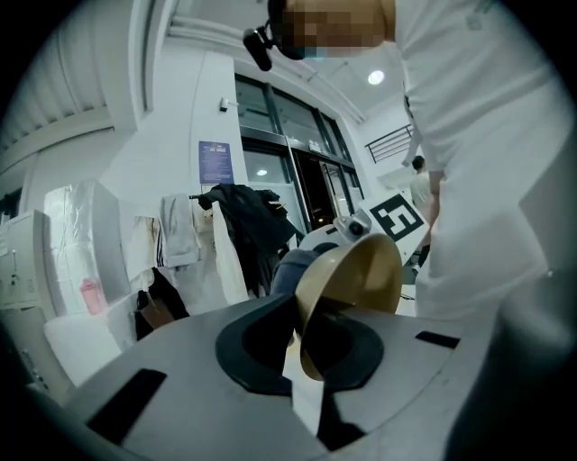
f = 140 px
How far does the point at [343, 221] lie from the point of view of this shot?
17.5 cm
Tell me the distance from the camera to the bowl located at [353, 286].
12.1 cm
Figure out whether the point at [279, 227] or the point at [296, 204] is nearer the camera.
the point at [279, 227]
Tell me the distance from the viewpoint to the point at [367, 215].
15.5 cm
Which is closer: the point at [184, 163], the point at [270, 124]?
the point at [184, 163]
